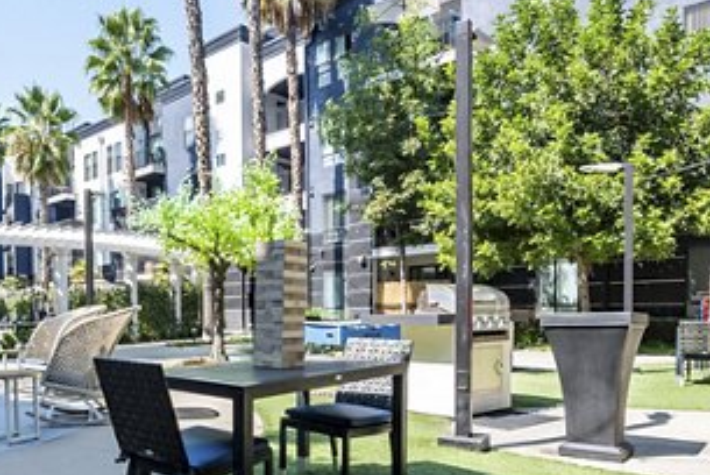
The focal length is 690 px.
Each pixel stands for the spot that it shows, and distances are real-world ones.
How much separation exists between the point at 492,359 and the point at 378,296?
16.4 m

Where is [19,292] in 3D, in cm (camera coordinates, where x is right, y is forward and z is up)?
(-1042, 2002, -168)

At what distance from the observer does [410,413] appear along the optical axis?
784cm

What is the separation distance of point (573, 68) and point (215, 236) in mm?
8750

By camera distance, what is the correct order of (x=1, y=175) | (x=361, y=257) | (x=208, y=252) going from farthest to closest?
(x=1, y=175)
(x=361, y=257)
(x=208, y=252)

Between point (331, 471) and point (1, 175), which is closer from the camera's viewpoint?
point (331, 471)

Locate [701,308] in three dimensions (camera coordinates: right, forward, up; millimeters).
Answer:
(7331, 16772, -1611)

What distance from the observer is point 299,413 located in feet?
14.7

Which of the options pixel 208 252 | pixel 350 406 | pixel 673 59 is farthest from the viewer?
pixel 673 59

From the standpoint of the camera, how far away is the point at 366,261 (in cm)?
2469

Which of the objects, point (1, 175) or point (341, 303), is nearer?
point (341, 303)

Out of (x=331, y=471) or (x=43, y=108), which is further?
(x=43, y=108)

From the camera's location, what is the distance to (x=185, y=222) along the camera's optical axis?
45.6 ft

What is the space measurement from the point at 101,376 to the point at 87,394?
3623 mm

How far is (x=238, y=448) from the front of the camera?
3261mm

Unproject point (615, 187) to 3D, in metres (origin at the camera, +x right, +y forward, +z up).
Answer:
(5.23, 15.83, 0.98)

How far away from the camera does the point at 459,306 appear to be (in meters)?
6.31

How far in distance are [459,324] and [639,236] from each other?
10.5 meters

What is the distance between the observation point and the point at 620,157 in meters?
16.7

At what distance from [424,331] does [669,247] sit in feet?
31.0

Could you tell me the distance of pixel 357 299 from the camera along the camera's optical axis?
24.8 meters

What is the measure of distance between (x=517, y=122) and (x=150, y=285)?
1122cm

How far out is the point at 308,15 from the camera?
2436cm
